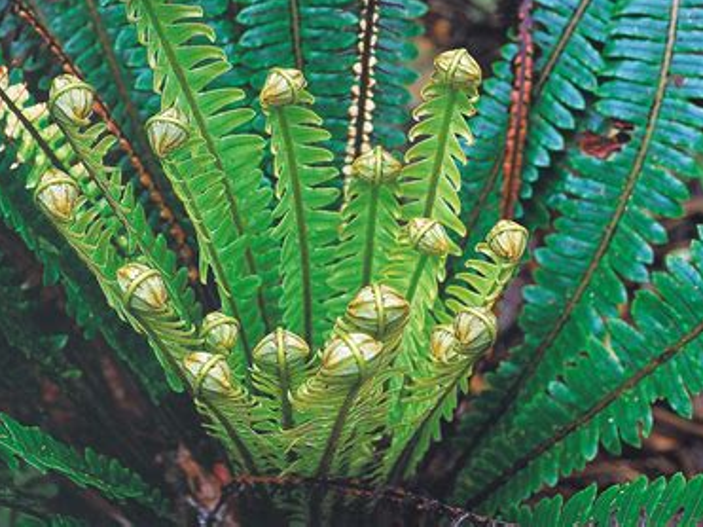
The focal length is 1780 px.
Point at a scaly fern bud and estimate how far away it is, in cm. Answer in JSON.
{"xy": [378, 311], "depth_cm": 77.0}
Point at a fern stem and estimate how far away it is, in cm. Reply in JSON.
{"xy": [211, 146], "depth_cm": 88.7}
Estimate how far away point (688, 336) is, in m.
0.933
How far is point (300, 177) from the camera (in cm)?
87.7
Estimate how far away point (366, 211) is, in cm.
88.2
